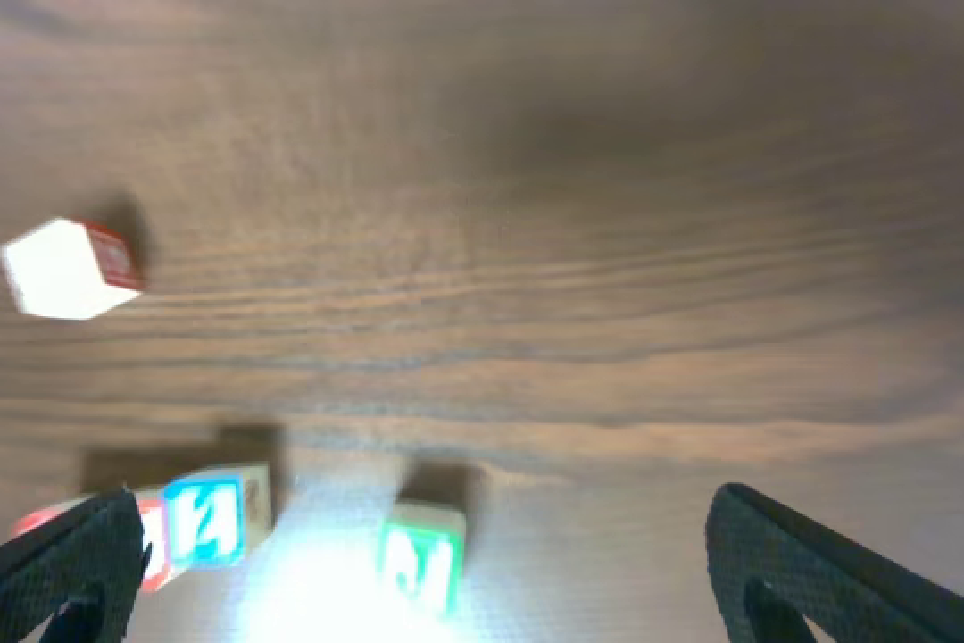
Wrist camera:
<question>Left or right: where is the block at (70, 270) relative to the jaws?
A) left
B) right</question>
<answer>A</answer>
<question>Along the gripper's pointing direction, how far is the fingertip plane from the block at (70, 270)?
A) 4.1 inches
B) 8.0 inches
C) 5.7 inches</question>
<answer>C</answer>
